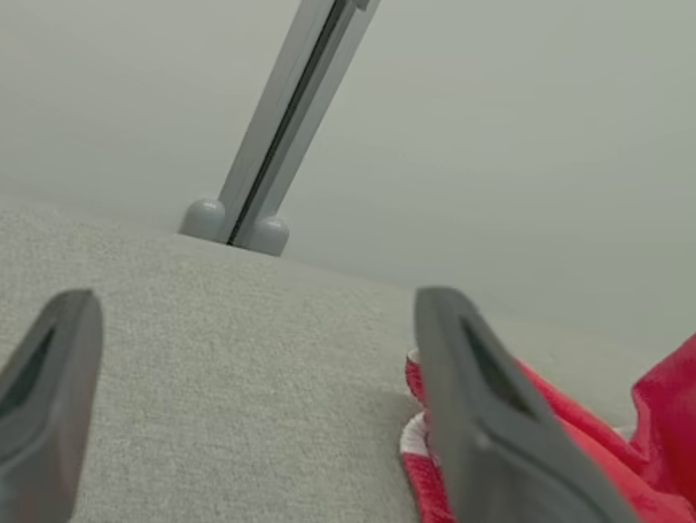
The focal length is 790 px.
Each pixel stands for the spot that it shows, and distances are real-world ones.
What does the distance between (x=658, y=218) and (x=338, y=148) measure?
401 millimetres

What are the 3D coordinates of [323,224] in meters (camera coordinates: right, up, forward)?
(-0.026, 0.039, 0.843)

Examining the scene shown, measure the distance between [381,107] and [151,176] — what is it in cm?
23.6

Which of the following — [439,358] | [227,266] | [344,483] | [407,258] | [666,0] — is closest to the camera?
[439,358]

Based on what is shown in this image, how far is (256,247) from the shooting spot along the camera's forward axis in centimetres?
83.2

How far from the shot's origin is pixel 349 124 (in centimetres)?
78.5

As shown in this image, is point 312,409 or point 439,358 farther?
point 312,409

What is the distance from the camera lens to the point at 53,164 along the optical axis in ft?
2.364

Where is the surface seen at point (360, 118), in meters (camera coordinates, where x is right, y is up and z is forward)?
(0.012, 0.141, 0.784)

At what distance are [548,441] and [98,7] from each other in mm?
662

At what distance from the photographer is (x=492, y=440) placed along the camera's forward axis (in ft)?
0.264

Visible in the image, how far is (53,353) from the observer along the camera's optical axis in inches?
3.49

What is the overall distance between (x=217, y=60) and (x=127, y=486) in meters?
0.514

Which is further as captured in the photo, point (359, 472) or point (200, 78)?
point (200, 78)

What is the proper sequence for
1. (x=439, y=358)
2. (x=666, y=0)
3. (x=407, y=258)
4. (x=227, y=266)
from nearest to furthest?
(x=439, y=358) → (x=227, y=266) → (x=666, y=0) → (x=407, y=258)

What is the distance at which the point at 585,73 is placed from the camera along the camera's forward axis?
81.8cm

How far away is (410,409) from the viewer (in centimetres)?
39.3

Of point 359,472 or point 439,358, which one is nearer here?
point 439,358

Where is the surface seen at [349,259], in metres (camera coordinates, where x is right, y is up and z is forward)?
(0.001, 0.001, 0.875)

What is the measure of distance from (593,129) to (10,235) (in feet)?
2.138

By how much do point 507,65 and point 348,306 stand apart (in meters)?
0.416

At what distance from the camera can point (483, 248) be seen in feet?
2.989

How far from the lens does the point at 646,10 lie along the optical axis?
0.796 metres
